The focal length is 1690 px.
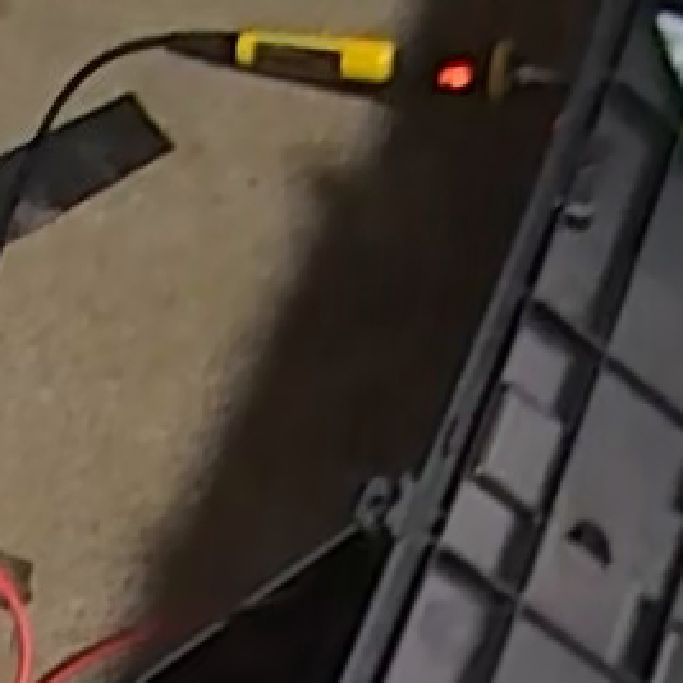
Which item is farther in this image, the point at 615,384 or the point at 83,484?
the point at 83,484

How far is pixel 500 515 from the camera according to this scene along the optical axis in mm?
330

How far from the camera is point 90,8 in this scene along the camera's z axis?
74.4 centimetres

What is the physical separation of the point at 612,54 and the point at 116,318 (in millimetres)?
348

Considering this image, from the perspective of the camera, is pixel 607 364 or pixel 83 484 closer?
pixel 607 364

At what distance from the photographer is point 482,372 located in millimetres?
333

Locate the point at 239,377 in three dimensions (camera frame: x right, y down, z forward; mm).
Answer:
(-41, 14, 684)

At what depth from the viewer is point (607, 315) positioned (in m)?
0.360

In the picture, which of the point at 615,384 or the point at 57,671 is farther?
the point at 57,671

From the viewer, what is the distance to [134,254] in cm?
69.6

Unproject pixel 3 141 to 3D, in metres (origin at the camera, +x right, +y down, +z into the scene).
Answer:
(-0.142, -0.084, 0.700)

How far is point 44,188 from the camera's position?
69.8 cm

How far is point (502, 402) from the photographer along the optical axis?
33.7cm

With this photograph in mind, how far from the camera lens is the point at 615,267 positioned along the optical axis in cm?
36.5

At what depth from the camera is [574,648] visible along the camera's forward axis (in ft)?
1.096

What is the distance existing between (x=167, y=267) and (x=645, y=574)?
1.245 ft

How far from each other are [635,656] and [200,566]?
1.070 ft

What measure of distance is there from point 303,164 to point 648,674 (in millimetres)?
419

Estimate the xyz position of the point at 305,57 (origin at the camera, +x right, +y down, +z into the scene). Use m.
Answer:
(-0.015, -0.121, 0.721)

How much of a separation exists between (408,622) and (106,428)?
36.6 centimetres

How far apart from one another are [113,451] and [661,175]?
0.336m
